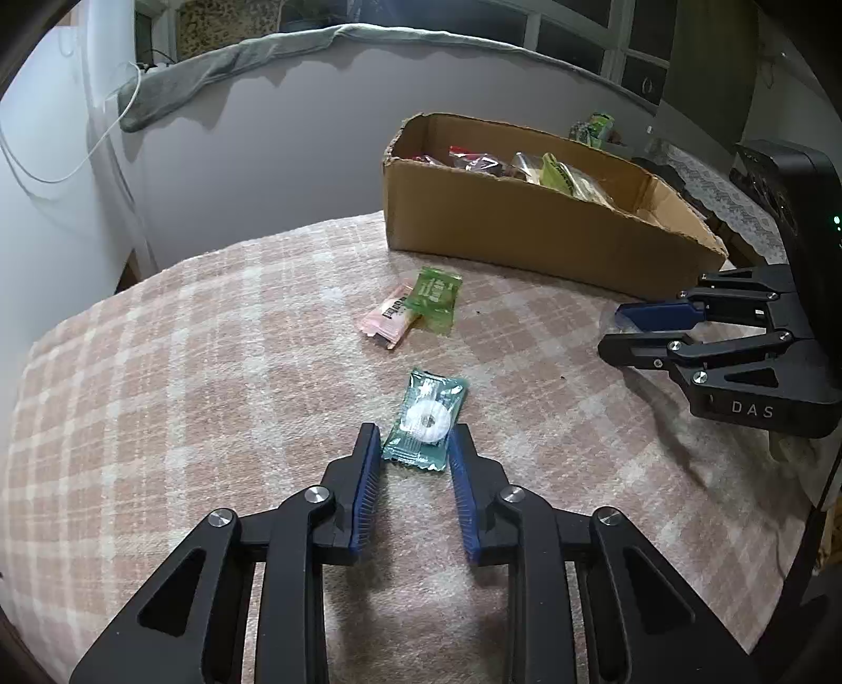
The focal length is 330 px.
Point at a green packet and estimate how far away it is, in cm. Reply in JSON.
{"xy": [437, 288], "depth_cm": 17.5}
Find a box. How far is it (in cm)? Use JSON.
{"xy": [647, 250], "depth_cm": 16.0}
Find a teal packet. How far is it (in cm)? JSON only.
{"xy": [431, 404], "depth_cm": 13.3}
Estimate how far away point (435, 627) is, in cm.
8.0
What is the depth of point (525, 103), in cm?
57.9
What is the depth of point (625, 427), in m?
0.134
